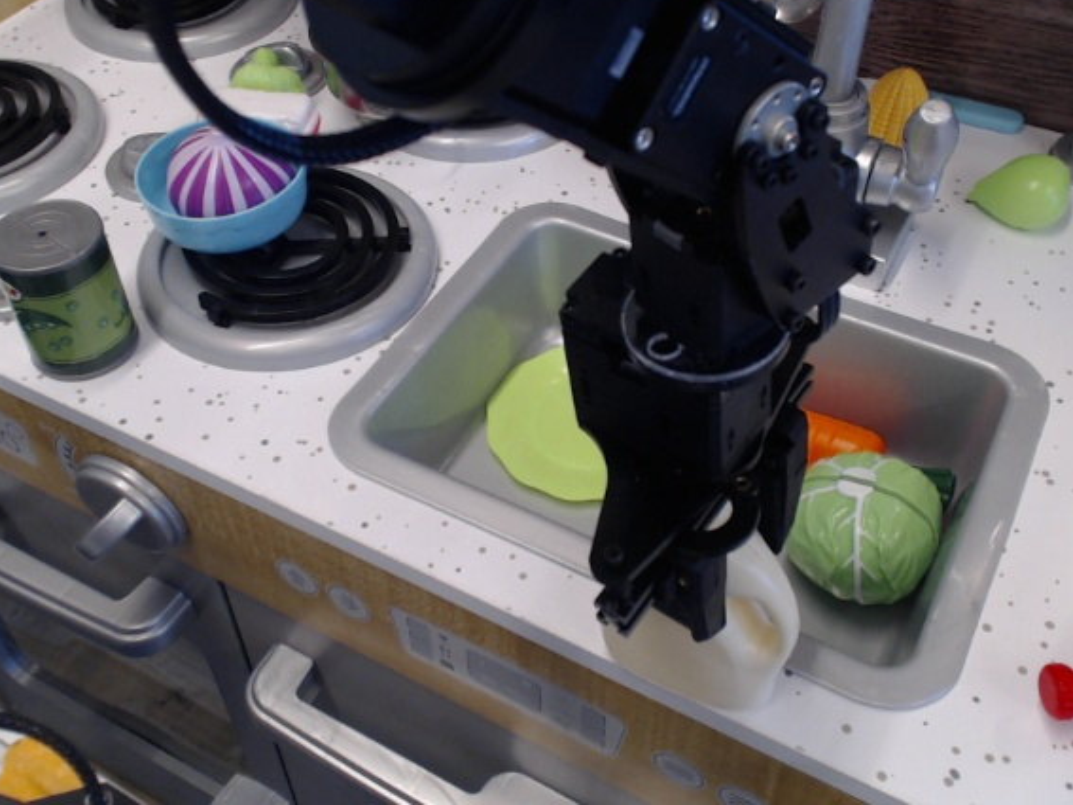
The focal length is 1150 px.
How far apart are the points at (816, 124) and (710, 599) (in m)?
0.14
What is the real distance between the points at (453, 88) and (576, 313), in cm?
12.9
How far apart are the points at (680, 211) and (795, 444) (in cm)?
10.3
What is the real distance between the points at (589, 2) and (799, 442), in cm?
18.3
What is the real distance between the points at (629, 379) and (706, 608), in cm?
7.2
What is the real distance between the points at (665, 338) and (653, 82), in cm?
9.0
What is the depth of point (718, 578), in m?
0.31
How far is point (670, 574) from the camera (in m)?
0.30
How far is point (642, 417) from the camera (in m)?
0.29
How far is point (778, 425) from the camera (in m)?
0.33
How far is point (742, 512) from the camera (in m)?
0.36
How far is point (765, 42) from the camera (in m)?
0.20
